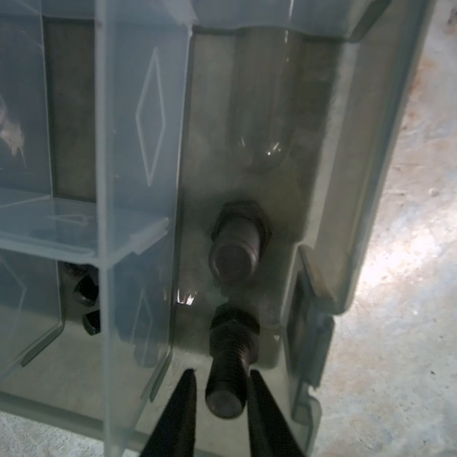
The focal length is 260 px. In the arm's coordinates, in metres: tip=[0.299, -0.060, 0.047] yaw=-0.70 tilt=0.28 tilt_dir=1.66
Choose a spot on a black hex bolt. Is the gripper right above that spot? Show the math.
Black hex bolt: at (234, 326)
Going straight down, the gripper lands at: (222, 375)
Gap right in the image ≈ 0.001 m
Gap up in the image ≈ 0.003 m
Image right, in the arm's axes = (cos(yaw), sin(yaw)) = (cos(-0.70), sin(-0.70)) = (0.765, -0.644)
Image up, in the arm's axes = (-sin(yaw), cos(yaw)) = (0.644, 0.765)
Move = gap right * image right + gap up * image up = 0.001 * (0.765, -0.644) + 0.003 * (0.644, 0.765) = (0.003, 0.002) m
Target = tip + move = (0.299, -0.060) + (0.003, 0.002) = (0.302, -0.058) m
Length of the move = sqrt(0.003^2 + 0.002^2) = 0.004 m
Lined up (within 0.02 m)? 0.004 < 0.02, so yes
